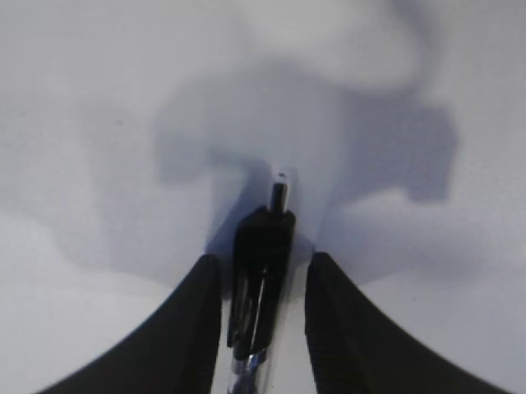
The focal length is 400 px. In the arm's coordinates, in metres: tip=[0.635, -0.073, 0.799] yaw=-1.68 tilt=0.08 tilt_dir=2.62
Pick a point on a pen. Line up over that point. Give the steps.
Pen: at (263, 238)
Where the gripper would land: (260, 265)
Error right in the image ≈ 0.001 m
Error up in the image ≈ 0.015 m
Image right, in the arm's axes = (cos(yaw), sin(yaw)) = (cos(-1.68), sin(-1.68)) = (-0.109, -0.994)
Image up, in the arm's axes = (-sin(yaw), cos(yaw)) = (0.994, -0.109)
Move = error right × image right + error up × image up = 0.001 × (-0.109, -0.994) + 0.015 × (0.994, -0.109) = (0.015, -0.003) m
Goal = tip + move = (0.635, -0.073) + (0.015, -0.003) = (0.650, -0.076) m
Length of the move = √(0.015² + (-0.003)²) = 0.015 m
Lined up to begin with (within 0.02 m)? 0.015 < 0.02, so yes
